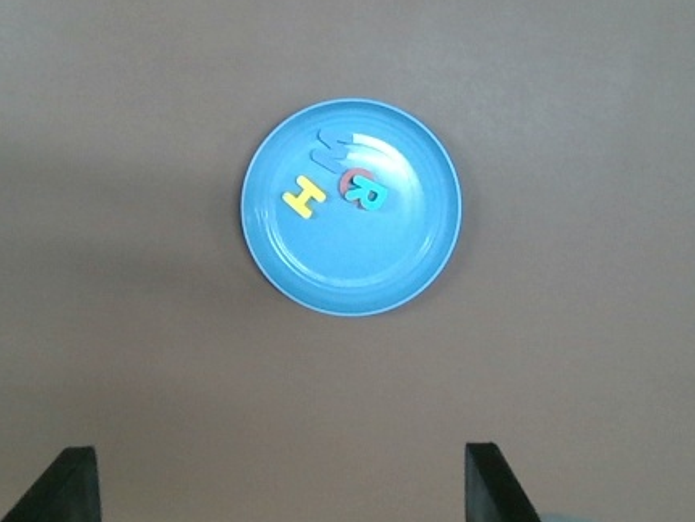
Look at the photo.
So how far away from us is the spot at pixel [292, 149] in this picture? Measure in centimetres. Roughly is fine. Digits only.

56

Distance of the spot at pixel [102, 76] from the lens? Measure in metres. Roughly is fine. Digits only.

0.56

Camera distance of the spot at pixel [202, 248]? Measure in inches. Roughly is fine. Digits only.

23

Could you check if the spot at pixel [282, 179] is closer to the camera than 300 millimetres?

Nope

